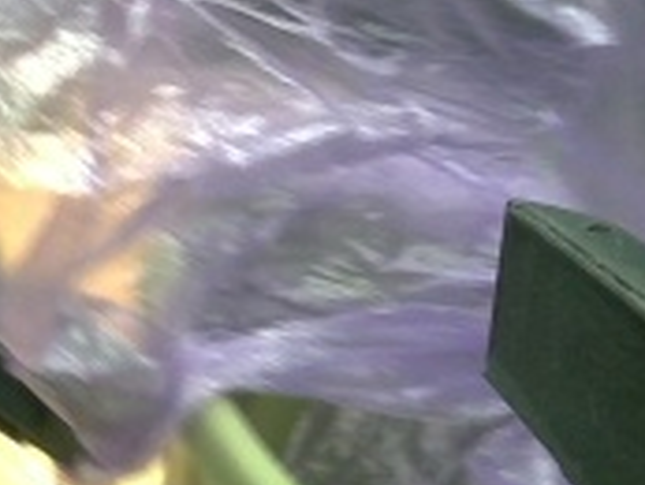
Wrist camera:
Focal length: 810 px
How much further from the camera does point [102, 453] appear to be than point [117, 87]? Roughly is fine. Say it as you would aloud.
Two centimetres
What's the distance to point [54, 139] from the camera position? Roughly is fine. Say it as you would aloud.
Thirteen centimetres
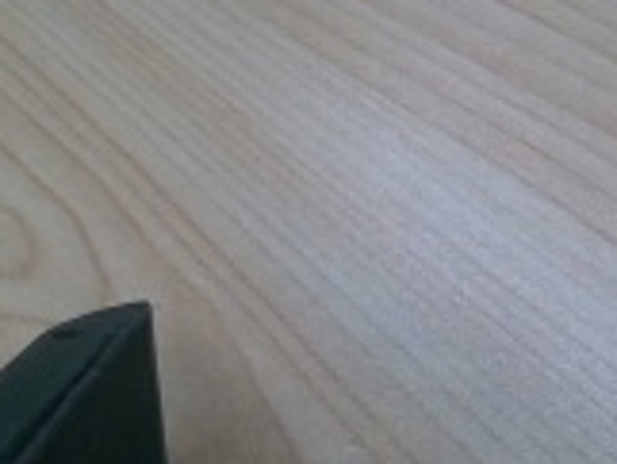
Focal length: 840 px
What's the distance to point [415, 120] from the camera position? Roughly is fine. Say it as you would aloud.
Thirteen centimetres
